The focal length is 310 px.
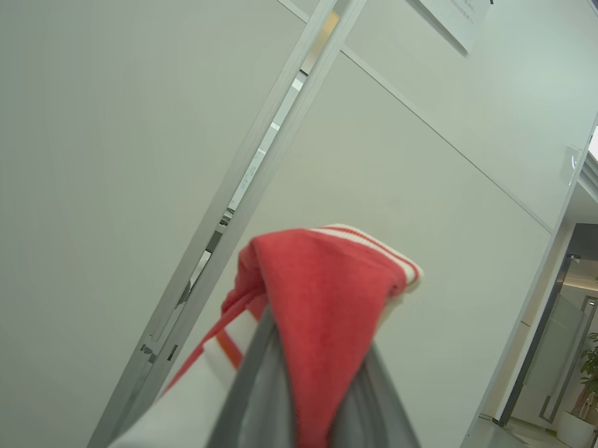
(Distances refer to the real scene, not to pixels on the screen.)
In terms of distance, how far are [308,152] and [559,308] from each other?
3.998 meters

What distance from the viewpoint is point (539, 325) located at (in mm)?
3220

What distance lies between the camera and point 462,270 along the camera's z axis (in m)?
0.863

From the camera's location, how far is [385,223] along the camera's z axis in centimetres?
76.2

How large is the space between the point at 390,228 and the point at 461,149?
0.313 metres

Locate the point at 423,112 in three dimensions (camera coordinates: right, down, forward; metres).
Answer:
(0.319, -0.287, 0.776)

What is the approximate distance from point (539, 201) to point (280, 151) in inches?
34.19

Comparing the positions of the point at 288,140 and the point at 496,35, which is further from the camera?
the point at 496,35

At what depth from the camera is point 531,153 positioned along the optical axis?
3.046ft

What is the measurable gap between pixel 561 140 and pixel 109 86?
1.290 meters

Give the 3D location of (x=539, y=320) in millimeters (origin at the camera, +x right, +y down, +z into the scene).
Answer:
(2599, 1044, 3220)

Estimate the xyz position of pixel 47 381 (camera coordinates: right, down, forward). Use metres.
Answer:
(-0.467, 0.294, 0.551)

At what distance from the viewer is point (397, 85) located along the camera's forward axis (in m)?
0.744

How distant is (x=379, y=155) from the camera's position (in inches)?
29.21

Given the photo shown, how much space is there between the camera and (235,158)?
0.637 meters

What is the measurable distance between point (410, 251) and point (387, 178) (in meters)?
0.202

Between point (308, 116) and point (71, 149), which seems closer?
point (71, 149)

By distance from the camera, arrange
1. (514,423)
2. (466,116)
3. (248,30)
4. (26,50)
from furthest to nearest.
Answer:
(514,423)
(466,116)
(248,30)
(26,50)

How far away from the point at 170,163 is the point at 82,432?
1.813ft

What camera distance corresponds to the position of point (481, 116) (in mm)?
845

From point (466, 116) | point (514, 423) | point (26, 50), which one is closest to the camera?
point (26, 50)

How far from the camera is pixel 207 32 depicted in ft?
1.948
